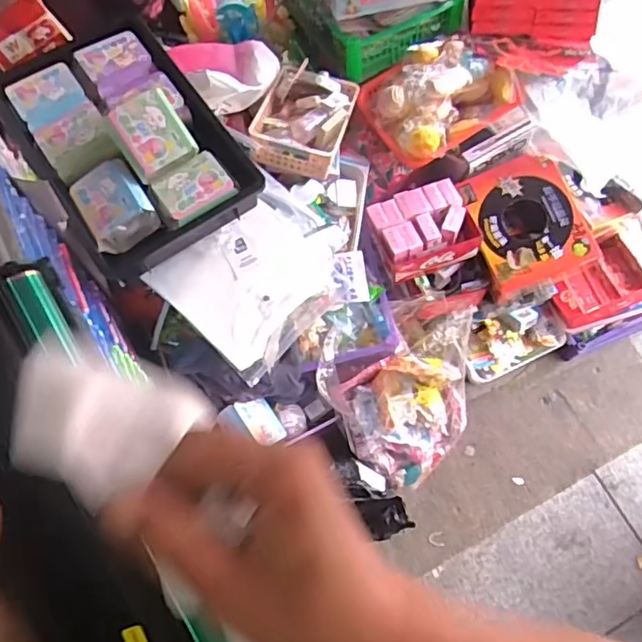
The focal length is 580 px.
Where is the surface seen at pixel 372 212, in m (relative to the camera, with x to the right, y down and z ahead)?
(0.106, -0.222, 1.199)

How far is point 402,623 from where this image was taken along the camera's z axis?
0.23 m

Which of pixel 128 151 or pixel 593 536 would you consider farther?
pixel 593 536

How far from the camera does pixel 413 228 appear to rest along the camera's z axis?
117.0 cm

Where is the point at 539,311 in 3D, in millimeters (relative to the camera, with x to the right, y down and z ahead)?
(528, -22, 1413)

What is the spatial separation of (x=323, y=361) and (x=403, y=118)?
1.697ft

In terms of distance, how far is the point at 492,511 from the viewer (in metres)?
1.36

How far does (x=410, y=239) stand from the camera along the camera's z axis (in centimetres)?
116.0

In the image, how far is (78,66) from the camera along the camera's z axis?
0.97 m

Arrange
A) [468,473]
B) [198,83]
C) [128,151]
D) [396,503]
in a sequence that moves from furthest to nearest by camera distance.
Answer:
1. [468,473]
2. [396,503]
3. [198,83]
4. [128,151]

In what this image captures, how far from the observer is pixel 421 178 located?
49.46 inches

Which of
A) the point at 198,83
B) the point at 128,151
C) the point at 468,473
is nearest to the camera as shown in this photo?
the point at 128,151

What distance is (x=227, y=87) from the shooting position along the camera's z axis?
1.00 m

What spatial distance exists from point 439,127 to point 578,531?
37.93 inches

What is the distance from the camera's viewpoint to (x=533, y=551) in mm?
1340

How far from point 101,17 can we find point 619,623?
1.70 meters

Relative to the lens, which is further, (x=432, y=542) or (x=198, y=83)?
(x=432, y=542)

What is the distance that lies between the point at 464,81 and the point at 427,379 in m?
0.60

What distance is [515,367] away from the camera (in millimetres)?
1429

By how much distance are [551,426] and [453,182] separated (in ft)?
2.13

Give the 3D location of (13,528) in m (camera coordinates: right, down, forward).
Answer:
(-0.143, 0.096, 0.268)

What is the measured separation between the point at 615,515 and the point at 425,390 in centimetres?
58.7

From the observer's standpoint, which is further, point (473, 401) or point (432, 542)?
point (473, 401)
